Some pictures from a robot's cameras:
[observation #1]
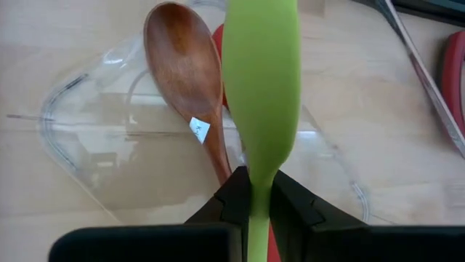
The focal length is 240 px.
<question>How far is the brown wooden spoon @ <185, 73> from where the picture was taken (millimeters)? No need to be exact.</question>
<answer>141</answer>
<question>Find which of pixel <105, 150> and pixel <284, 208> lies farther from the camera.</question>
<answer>pixel <105, 150></answer>
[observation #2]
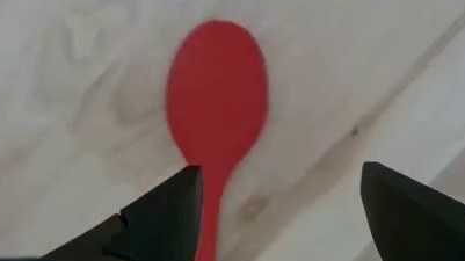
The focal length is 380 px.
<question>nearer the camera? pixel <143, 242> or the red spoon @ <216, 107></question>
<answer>pixel <143, 242></answer>
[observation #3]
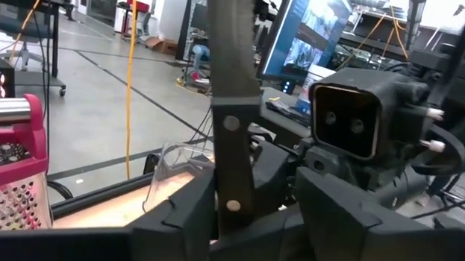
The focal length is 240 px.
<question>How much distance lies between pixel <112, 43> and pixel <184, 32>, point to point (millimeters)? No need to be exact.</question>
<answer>1614</answer>
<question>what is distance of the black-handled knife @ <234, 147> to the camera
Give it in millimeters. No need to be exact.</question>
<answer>95</answer>
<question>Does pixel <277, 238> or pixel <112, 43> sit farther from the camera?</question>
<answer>pixel <112, 43></answer>
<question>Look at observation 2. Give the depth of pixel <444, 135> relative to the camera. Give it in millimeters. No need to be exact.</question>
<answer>163</answer>
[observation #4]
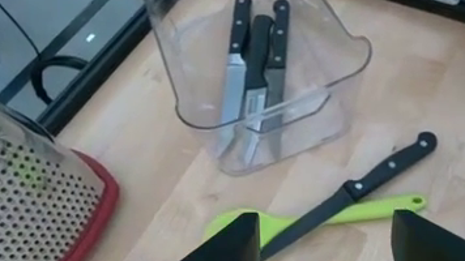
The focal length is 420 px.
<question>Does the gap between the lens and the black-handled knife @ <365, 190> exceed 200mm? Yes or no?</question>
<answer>Yes</answer>
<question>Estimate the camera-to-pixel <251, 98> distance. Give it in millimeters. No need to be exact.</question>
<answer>461</answer>
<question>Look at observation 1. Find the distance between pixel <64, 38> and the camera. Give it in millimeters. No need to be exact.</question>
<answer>132</answer>
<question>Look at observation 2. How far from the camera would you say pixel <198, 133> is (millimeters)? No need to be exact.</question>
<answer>158</answer>
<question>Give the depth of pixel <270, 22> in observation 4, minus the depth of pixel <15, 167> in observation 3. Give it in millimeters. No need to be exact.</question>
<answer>276</answer>
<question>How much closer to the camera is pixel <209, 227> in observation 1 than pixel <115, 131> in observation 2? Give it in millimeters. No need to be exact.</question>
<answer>121</answer>
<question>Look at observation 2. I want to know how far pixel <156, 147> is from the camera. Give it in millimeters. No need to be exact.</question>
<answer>158</answer>
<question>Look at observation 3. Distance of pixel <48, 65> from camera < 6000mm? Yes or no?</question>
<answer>Yes</answer>
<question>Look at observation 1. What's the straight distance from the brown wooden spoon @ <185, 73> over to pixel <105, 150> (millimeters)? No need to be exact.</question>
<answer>66</answer>
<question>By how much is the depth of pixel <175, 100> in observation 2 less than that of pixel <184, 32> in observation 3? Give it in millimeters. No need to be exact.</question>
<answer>5325</answer>
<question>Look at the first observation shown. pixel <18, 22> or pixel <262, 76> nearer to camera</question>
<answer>pixel <262, 76></answer>
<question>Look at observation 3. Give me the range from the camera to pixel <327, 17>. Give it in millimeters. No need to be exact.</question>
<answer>1046</answer>
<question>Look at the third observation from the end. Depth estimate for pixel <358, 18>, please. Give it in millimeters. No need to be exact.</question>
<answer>151</answer>
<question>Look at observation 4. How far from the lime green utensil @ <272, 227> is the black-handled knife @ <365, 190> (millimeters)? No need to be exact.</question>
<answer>91</answer>
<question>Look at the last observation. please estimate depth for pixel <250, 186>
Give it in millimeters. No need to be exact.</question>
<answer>414</answer>
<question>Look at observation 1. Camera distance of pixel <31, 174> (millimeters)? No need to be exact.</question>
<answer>127</answer>
